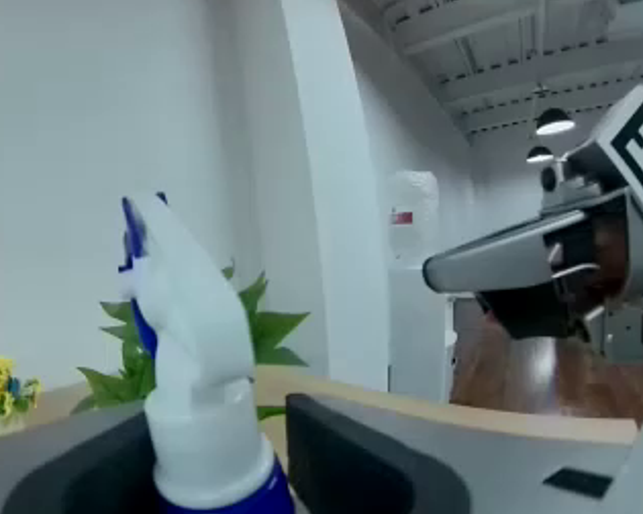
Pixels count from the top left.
Can you tell how far the surface at (x=319, y=370) is from the camera?
Roughly 115.8 cm.

How far is the surface at (x=256, y=111) away from the surface at (x=476, y=372)?
Roughly 207.9 cm.

Quick sanity check: the surface at (x=211, y=147) more than 200 cm out from the camera? Yes or no?
No.

Is the surface at (x=476, y=372) nearer than 100 cm to the camera or not? Yes or no?
No.

